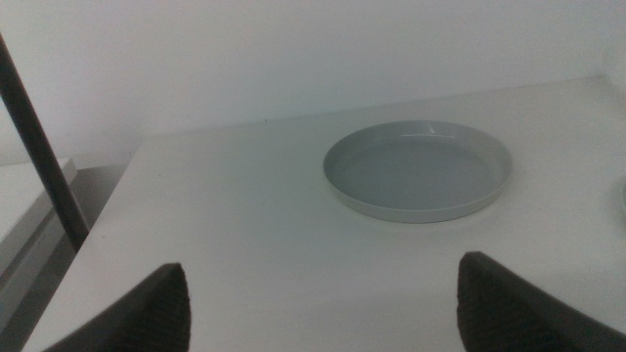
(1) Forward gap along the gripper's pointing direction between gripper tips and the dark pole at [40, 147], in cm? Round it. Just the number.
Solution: 27
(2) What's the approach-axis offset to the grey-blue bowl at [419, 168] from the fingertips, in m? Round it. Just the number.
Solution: 0.35
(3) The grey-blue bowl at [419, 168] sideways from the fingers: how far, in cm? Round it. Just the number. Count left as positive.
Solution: -11
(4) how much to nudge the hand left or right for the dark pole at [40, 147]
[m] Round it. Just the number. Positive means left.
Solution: 0.24
